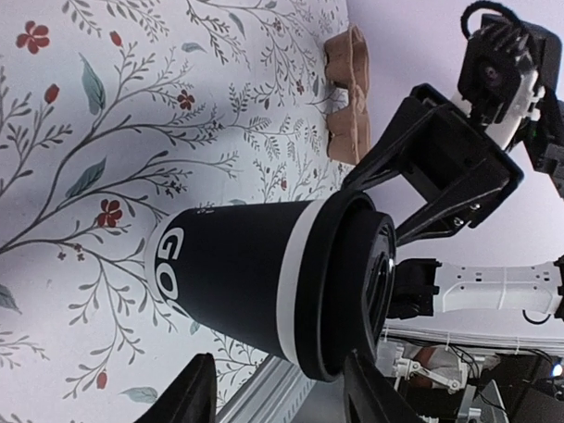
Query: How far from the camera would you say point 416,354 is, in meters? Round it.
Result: about 1.23 m
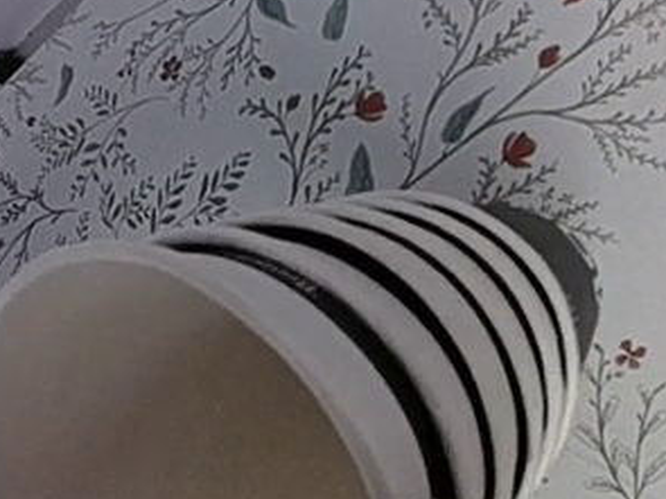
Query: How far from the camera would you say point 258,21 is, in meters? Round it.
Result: about 0.38 m
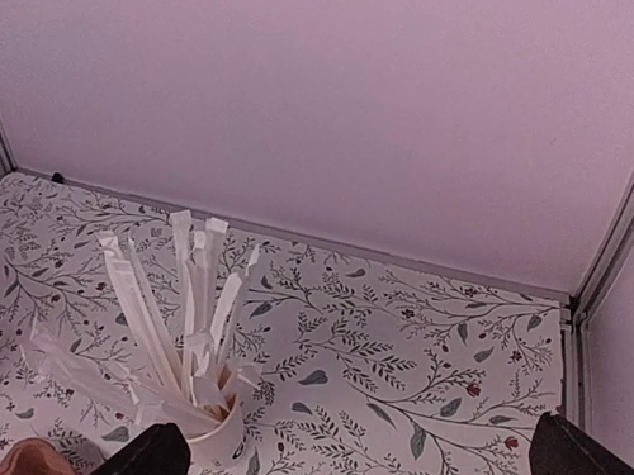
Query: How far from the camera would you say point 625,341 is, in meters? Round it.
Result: about 0.38 m
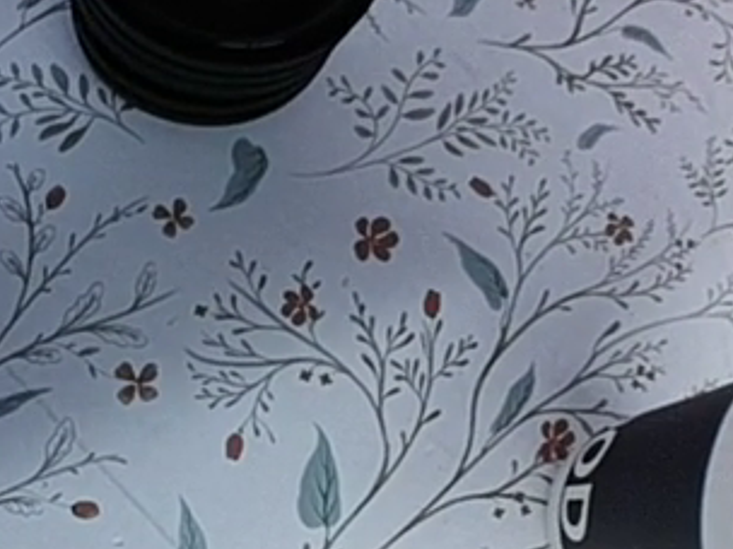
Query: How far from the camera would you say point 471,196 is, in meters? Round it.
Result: about 0.30 m
